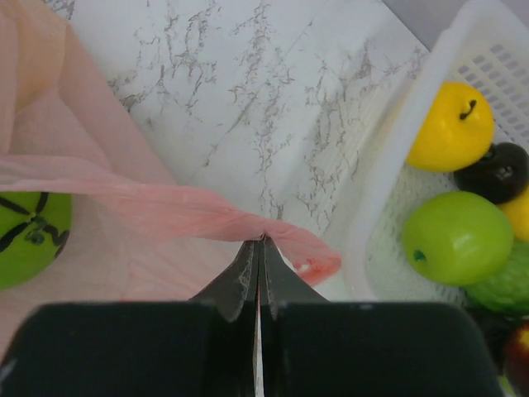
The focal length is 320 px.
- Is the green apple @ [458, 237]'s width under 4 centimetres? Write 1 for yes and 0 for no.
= 0
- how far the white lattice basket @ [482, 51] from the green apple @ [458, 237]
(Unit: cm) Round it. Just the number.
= 16
